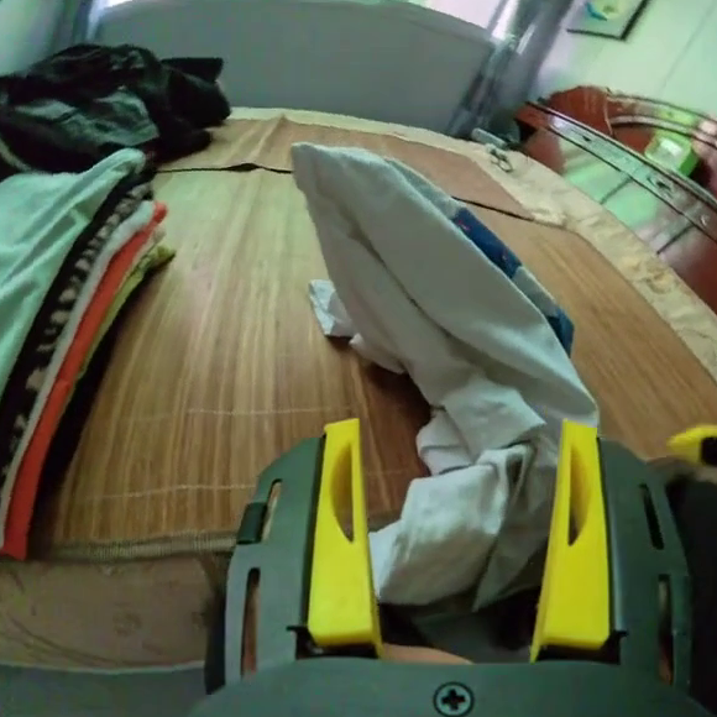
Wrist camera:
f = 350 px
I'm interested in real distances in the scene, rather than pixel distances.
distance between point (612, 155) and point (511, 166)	2 ft.
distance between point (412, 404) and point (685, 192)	7 ft.
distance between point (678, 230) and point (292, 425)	7 ft.
